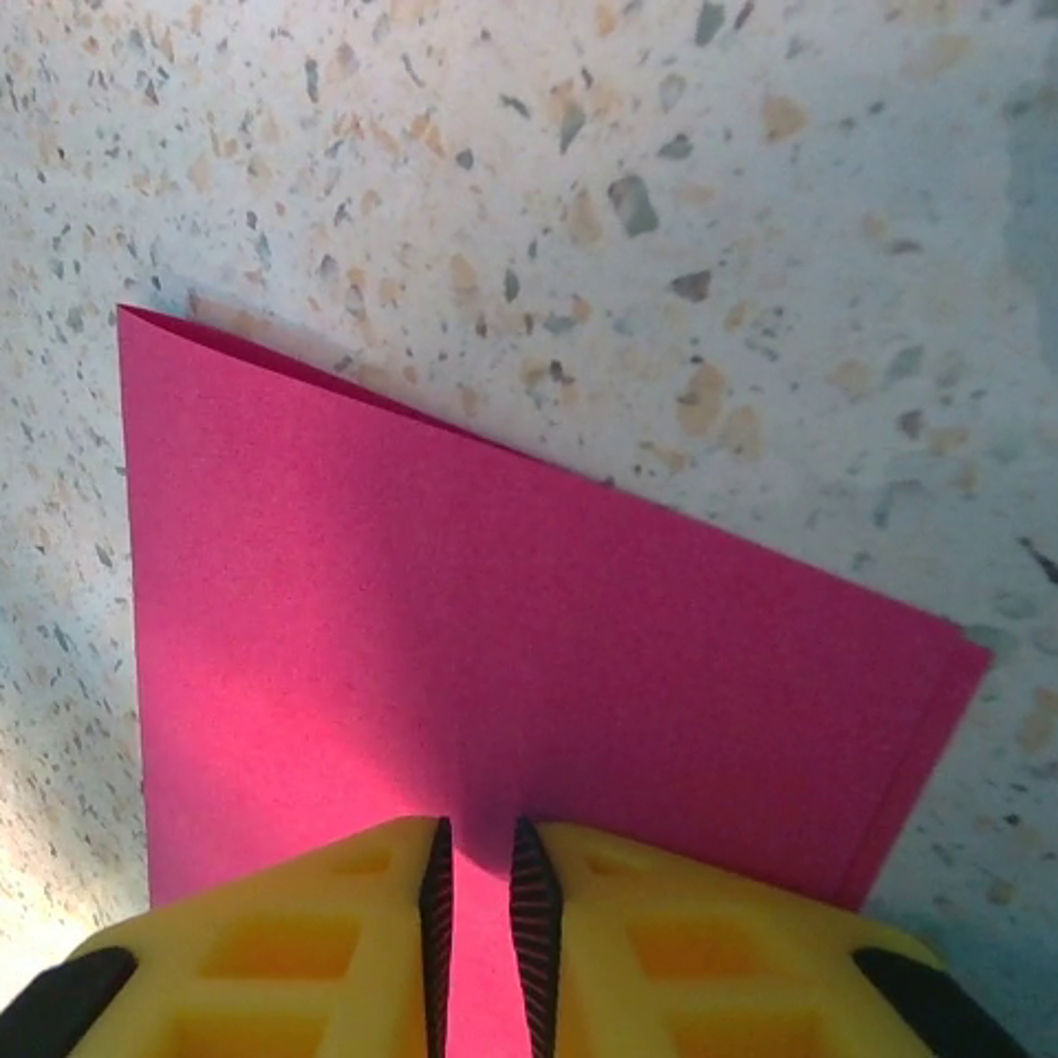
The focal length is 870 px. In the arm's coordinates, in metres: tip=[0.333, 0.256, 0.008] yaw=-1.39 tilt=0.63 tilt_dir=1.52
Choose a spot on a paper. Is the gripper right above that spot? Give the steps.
Paper: at (497, 638)
Spot straight below the gripper: (505, 843)
Offset right in the image ≈ 0.000 m
Offset up in the image ≈ 0.025 m
Image right, in the arm's axes = (cos(yaw), sin(yaw)) = (cos(-1.39), sin(-1.39)) = (0.180, -0.984)
Image up, in the arm's axes = (-sin(yaw), cos(yaw)) = (0.984, 0.180)
Move = offset right · image right + offset up · image up = 0.000 · (0.180, -0.984) + 0.025 · (0.984, 0.180) = (0.025, 0.004) m
Goal = tip + move = (0.333, 0.256) + (0.025, 0.004) = (0.358, 0.260) m
Distance to move = √(0.025² + 0.004²) = 0.025 m
Lined up (within 0.02 m)? 0.025 ≥ 0.02, so no
